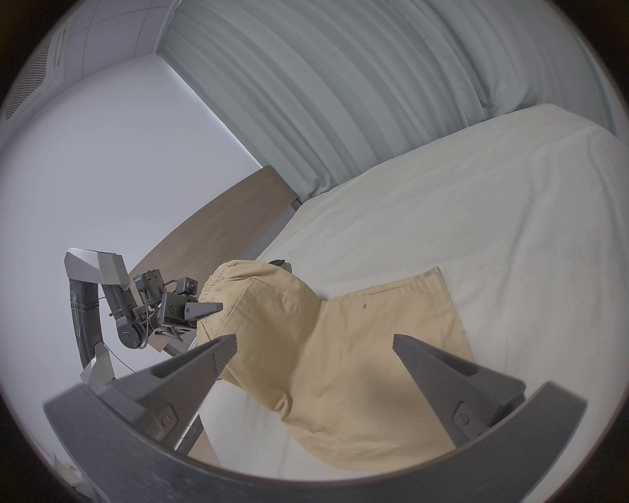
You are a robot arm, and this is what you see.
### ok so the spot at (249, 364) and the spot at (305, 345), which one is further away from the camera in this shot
The spot at (305, 345).

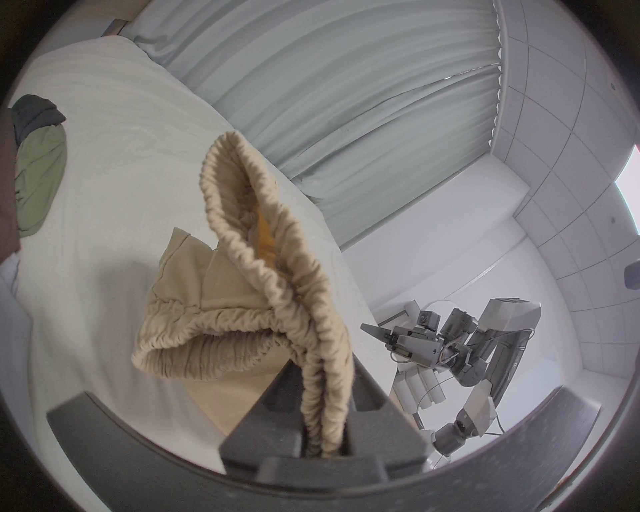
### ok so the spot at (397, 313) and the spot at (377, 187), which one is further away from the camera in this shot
The spot at (397, 313).

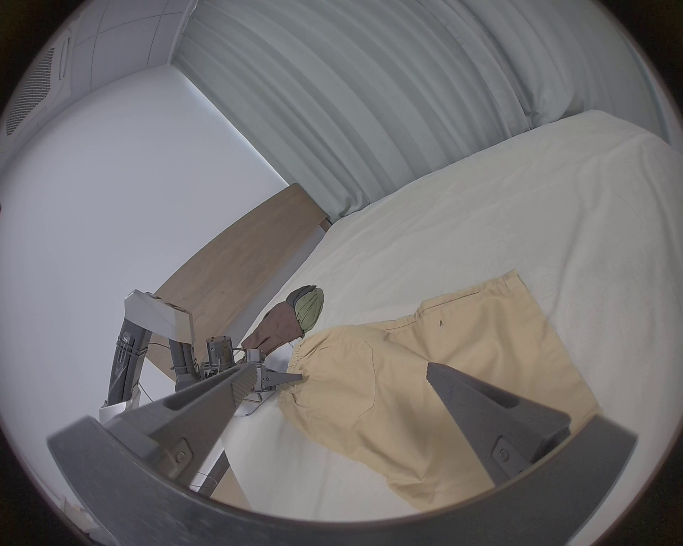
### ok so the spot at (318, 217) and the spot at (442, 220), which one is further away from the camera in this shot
The spot at (318, 217).

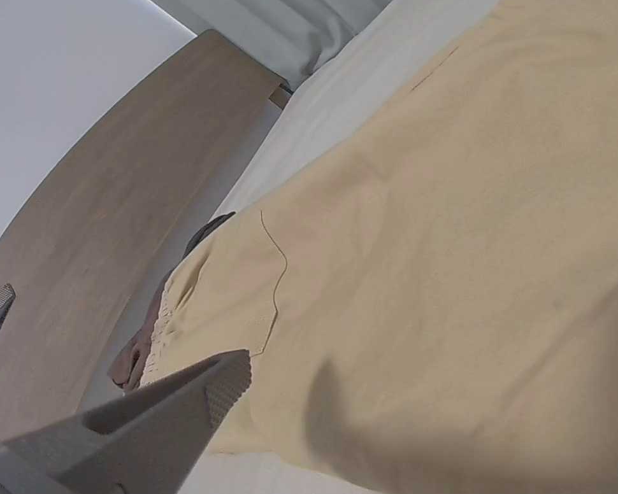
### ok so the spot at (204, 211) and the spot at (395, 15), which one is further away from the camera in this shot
The spot at (204, 211).

